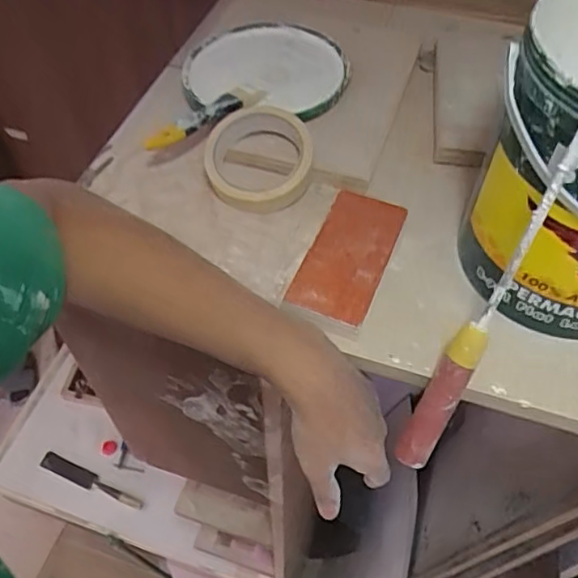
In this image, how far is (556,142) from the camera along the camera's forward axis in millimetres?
351

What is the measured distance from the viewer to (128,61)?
0.985 m

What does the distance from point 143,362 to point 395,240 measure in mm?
269

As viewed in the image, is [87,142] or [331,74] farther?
[87,142]

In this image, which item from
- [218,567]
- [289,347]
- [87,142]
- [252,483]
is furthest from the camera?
[218,567]

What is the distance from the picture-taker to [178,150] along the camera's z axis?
54.6cm

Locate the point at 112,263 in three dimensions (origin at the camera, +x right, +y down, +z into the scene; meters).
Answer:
(-0.126, -0.018, 0.418)

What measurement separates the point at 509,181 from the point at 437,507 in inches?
49.88

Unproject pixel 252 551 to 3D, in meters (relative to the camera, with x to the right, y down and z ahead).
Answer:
(-0.080, 0.570, 1.272)

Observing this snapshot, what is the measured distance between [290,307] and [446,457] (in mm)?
1189

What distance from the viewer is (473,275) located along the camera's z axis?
475 millimetres

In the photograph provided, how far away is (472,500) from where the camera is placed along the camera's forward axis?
4.664 ft

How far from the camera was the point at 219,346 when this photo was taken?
1.376ft

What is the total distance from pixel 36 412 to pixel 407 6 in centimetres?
137.2

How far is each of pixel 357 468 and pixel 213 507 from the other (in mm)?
664

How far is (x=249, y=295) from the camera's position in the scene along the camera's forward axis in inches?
17.00

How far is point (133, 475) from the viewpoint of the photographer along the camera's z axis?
1.522 metres

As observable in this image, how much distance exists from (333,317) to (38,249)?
21.2 cm

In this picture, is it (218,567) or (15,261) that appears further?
(218,567)

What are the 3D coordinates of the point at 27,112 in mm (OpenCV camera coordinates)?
(-500, -338, 1120)

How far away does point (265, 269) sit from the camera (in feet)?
1.596

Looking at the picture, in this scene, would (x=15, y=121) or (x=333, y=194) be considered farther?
(x=15, y=121)

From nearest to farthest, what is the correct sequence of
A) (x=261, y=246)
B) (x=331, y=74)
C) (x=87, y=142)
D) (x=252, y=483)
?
(x=261, y=246) → (x=331, y=74) → (x=252, y=483) → (x=87, y=142)
